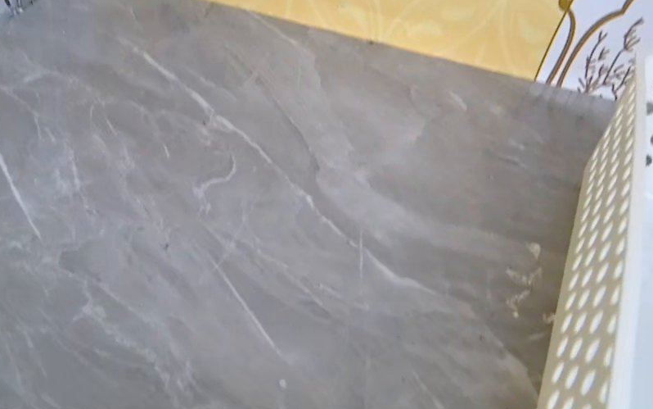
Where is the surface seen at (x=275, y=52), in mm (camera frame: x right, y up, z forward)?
(-43, 113, 432)

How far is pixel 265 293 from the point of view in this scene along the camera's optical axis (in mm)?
257

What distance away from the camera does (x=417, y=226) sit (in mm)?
316

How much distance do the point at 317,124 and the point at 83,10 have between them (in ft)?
0.705

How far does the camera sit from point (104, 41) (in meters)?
0.391

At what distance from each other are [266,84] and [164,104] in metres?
0.079

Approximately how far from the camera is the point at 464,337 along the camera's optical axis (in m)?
0.266

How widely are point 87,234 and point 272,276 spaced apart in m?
0.092

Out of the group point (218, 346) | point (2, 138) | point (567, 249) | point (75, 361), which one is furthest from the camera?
point (567, 249)

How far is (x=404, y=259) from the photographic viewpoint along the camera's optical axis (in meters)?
0.294

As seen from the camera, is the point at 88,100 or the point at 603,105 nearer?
the point at 88,100

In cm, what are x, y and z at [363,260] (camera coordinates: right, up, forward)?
(1.8, -2.7, 28.6)

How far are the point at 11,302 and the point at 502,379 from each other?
0.216m

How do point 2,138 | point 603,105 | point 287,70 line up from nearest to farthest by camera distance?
point 2,138 → point 287,70 → point 603,105

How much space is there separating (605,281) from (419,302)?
8.5 cm

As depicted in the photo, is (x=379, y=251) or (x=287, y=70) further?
(x=287, y=70)

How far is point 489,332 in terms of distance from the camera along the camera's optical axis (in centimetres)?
27.2

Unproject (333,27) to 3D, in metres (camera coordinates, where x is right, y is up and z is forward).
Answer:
(0.004, 0.157, 0.520)

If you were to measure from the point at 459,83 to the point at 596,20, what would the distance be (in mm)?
145

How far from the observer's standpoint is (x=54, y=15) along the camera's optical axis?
40.2 cm

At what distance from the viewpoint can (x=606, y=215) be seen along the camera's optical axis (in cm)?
26.3

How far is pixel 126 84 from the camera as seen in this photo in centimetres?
35.8

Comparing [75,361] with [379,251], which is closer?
[75,361]
